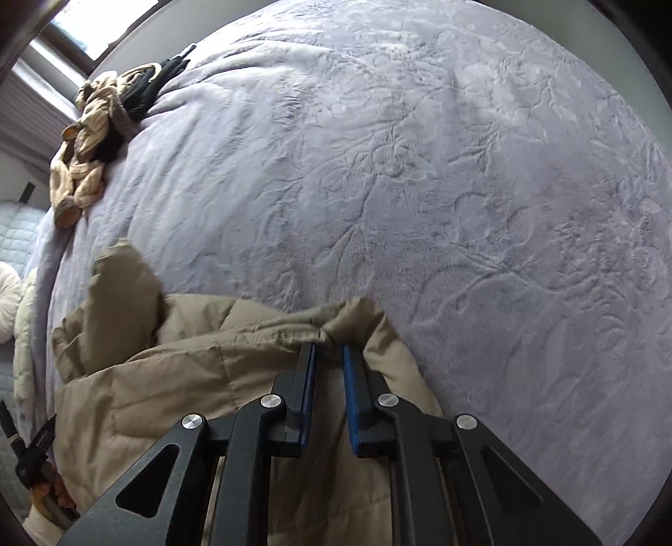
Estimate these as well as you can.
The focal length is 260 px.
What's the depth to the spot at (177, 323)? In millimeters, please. It's 144 mm away.
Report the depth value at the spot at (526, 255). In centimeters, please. I'd estimate 10 cm.
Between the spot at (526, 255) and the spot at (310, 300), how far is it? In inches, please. They're about 5 in apart.
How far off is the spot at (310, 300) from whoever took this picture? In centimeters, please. Roughly 14 cm.
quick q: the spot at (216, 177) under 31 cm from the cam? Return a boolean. True
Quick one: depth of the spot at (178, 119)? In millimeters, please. It's about 312 mm away.
